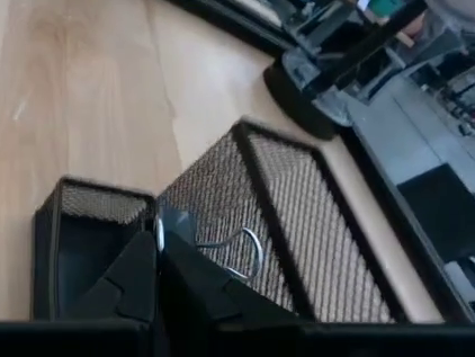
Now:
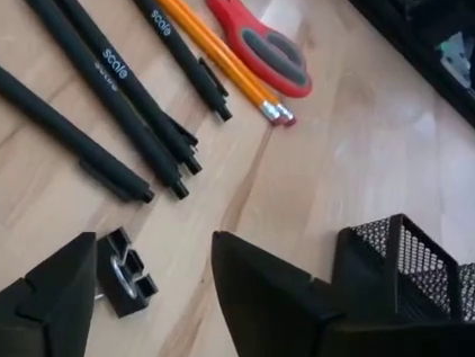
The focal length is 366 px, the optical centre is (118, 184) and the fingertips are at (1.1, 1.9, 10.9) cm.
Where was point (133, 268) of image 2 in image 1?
out of view
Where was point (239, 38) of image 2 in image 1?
out of view
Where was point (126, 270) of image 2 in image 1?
out of view
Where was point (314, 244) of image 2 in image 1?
[0, 246]
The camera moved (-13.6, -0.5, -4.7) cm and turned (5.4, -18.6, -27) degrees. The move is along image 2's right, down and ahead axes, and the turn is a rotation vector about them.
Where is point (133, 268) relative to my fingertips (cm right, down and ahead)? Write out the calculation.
Same point in image 1: out of view, so can't triangulate
Depth by eye ≈ 15.1 cm
Right of the camera = (x − centre x) × depth ÷ focal length = (133 − 118) × 15.1 ÷ 366 = 0.6 cm
Down from the camera = (y − centre y) × depth ÷ focal length = (268 − 184) × 15.1 ÷ 366 = 3.5 cm
Offset = (right, down, depth) − fingertips = (0.6, 3.5, 15.1) − (1.1, 1.9, 10.9) = (-0.5, 1.6, 4.2) cm
Between the fingers? no
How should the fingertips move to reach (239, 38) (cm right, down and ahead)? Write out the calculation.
Same point in image 1: out of view, so can't triangulate
Depth by eye ≈ 25.4 cm
Right of the camera = (x − centre x) × depth ÷ focal length = (239 − 118) × 25.4 ÷ 366 = 8.4 cm
Down from the camera = (y − centre y) × depth ÷ focal length = (38 − 184) × 25.4 ÷ 366 = -10.1 cm
Offset = (right, down, depth) − fingertips = (8.4, -10.1, 25.4) − (1.1, 1.9, 10.9) = (7.3, -12.0, 14.5) cm
Between the fingers? no
